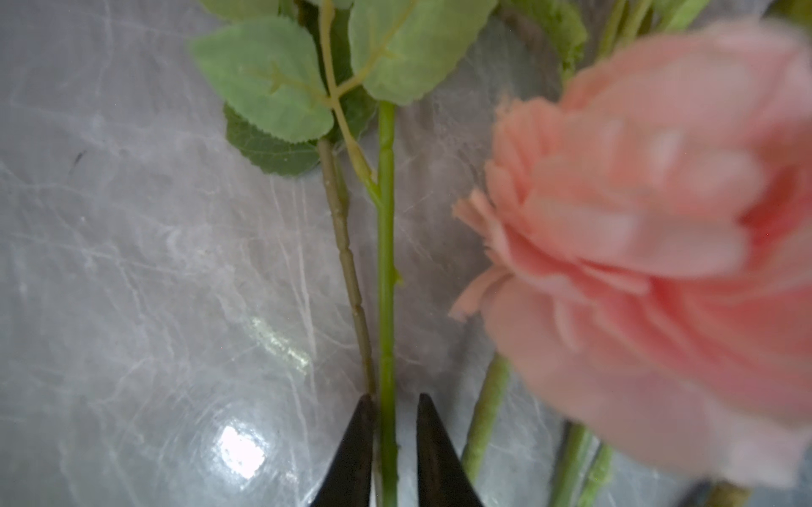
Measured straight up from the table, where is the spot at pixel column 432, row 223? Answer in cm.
0.0 cm
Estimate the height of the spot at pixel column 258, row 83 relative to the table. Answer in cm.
2.3 cm
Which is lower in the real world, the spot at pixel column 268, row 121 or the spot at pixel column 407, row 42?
The spot at pixel column 268, row 121
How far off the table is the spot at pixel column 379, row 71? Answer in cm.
3.9 cm
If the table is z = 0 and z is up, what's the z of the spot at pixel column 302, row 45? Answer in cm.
2.6 cm
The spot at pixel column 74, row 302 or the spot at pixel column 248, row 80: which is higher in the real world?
The spot at pixel column 248, row 80
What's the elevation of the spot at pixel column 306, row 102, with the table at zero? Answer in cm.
2.0 cm
